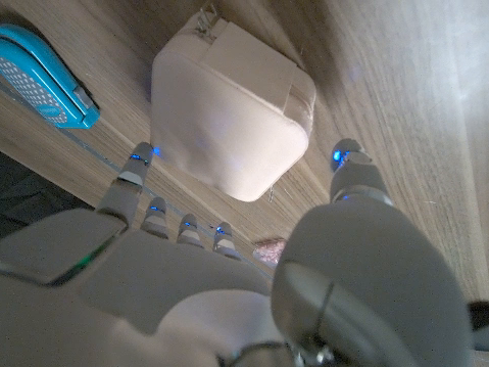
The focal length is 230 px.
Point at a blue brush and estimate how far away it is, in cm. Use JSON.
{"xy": [42, 76], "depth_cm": 19.2}
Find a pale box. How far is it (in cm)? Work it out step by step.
Pixel: (228, 106)
Edge pixels: (154, 59), (298, 159)
Size in pixels = √((298 − 154)² + (159 − 59)²) = 175 px
True size ≈ 9.5 cm
Depth = focal length × true size ÷ size in pixels = 230 × 9.5 ÷ 175 = 12.5 cm
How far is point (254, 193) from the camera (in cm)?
18.0
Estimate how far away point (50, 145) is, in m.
0.347
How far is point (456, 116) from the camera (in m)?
0.140
